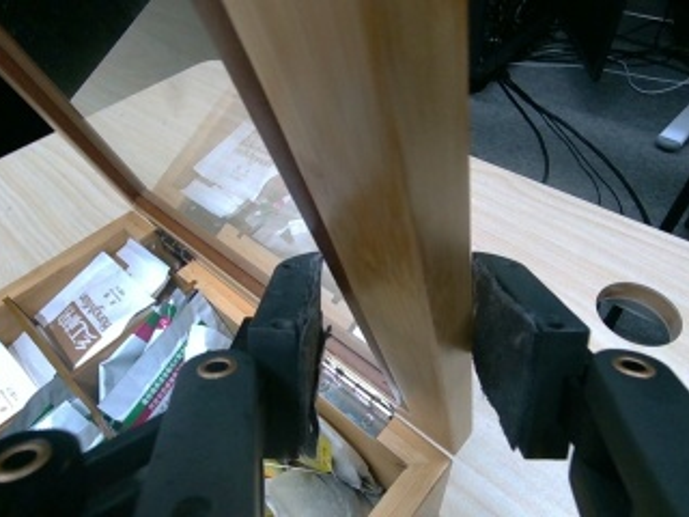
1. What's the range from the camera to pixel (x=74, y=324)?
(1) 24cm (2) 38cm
(1)
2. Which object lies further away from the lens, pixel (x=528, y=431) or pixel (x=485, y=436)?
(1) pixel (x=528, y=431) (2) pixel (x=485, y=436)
(2)
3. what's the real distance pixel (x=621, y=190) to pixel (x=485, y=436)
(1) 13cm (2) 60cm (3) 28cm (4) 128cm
(4)
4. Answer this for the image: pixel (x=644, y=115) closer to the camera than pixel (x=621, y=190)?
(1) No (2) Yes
(1)
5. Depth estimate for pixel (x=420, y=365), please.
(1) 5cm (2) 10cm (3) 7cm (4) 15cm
(2)
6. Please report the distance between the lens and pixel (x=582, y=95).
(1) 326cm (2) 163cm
(2)
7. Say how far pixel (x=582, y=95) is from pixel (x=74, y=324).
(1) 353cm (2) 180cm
(2)
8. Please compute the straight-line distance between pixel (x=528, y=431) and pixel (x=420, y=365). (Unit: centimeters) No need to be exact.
3cm
